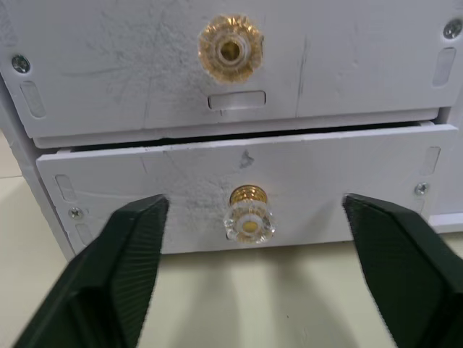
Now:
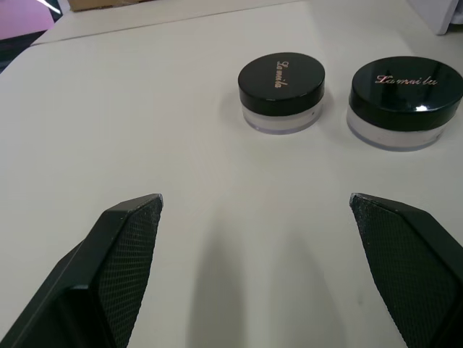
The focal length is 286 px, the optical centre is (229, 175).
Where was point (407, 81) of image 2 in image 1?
out of view
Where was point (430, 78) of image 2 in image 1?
out of view
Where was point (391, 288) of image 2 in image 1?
on the gripper
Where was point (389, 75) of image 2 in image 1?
out of view
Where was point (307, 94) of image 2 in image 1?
out of view
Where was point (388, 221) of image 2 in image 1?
on the gripper
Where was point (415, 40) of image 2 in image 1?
hidden
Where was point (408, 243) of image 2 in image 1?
on the gripper
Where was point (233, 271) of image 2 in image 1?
out of view
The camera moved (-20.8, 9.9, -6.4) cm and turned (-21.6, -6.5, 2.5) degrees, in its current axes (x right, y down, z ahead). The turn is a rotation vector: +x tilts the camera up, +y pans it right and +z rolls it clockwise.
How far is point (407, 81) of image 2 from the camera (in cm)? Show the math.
In image 1: out of view, so can't triangulate
Depth by eye ≈ 15.0 cm
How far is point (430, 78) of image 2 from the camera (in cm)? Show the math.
In image 1: out of view, so can't triangulate
Depth by eye ≈ 14.8 cm
